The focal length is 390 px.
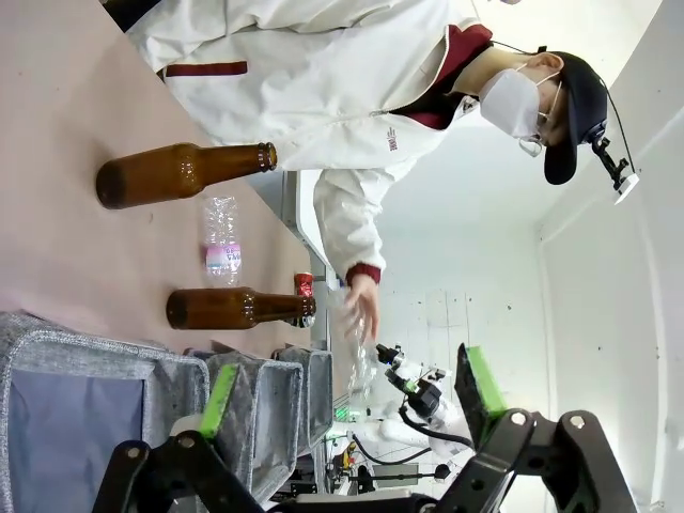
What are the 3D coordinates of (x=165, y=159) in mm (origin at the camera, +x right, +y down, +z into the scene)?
(-164, -95, 323)

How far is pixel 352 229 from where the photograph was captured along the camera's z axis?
0.818m

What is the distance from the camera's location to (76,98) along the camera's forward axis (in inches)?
11.66

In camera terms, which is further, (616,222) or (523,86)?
(616,222)

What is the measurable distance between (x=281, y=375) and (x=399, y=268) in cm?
314.1

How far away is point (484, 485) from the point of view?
0.238ft

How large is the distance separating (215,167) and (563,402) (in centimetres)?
358.8

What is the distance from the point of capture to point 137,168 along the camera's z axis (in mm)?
328

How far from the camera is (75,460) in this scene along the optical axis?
0.263 m

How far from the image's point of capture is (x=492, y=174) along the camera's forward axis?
2684 mm

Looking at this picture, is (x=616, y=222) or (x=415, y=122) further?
(x=616, y=222)

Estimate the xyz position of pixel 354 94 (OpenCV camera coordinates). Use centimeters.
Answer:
(1.9, -27.7, 59.6)

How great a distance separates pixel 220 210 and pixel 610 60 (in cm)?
219.8

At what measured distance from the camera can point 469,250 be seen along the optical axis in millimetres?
3651

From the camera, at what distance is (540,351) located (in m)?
3.293

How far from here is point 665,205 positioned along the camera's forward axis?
1.495m

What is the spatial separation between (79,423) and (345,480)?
2.228m

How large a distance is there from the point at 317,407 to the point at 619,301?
2.121 m

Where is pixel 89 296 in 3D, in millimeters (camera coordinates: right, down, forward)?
(-253, 34, 326)

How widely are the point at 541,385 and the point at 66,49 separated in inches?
154.35

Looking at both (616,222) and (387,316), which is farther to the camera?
(387,316)

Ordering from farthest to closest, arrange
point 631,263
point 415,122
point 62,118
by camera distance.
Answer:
point 631,263 → point 415,122 → point 62,118

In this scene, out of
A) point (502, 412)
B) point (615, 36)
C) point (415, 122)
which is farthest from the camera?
point (615, 36)
